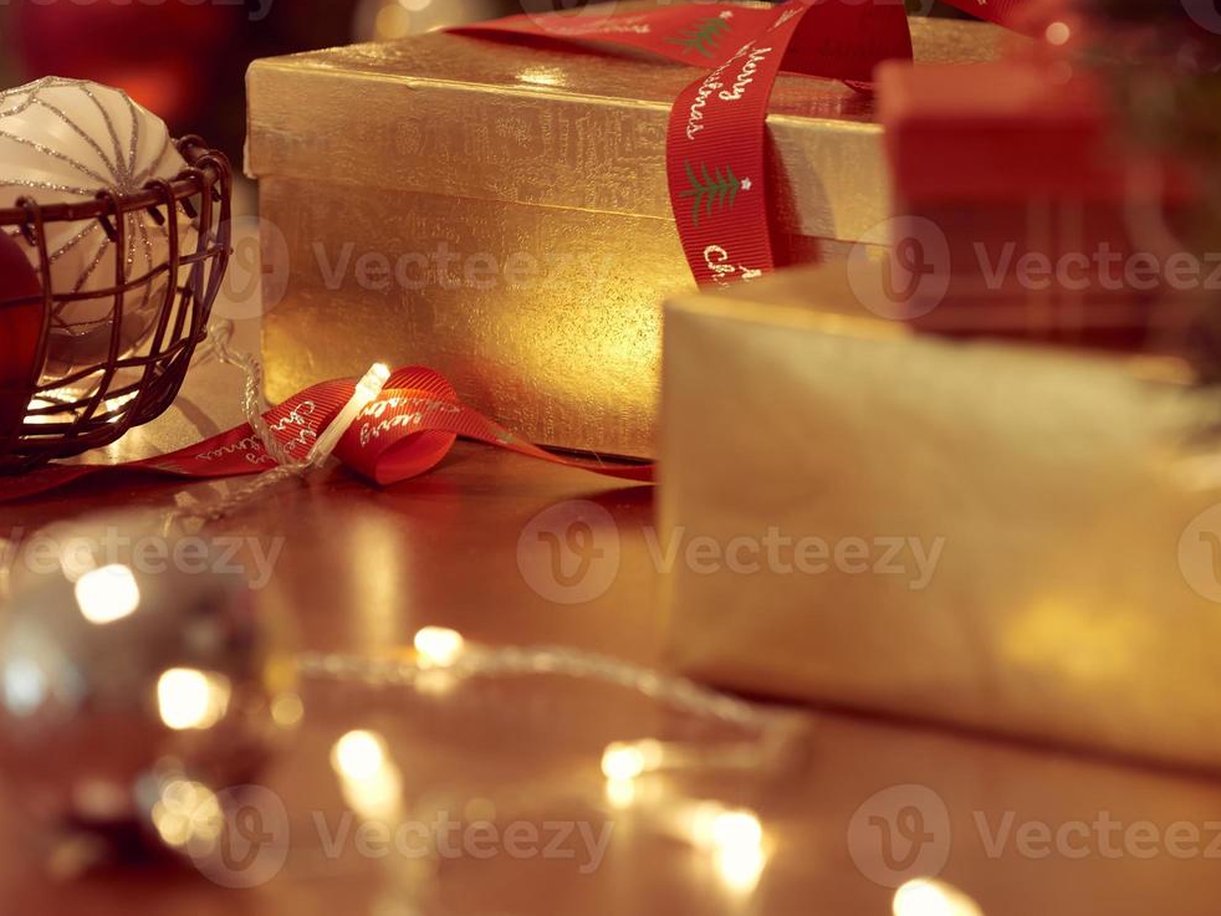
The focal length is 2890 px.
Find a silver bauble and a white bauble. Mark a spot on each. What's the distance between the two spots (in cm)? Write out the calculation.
Silver bauble: pixel (132, 670), depth ≈ 55.1 cm
White bauble: pixel (73, 169), depth ≈ 73.4 cm
Difference across the image ≈ 11.5 cm
Depth difference = 73.4 − 55.1 = 18.3 cm
Distance = √(difference across the image² + depth difference²) = √(11.5² + 18.3²) = 21.6 cm
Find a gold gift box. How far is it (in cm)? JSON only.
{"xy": [517, 214], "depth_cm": 77.6}
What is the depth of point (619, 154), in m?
0.756
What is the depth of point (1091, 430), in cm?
58.0
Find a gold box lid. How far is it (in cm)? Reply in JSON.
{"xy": [558, 124], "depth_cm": 76.4}
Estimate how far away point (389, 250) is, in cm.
79.8
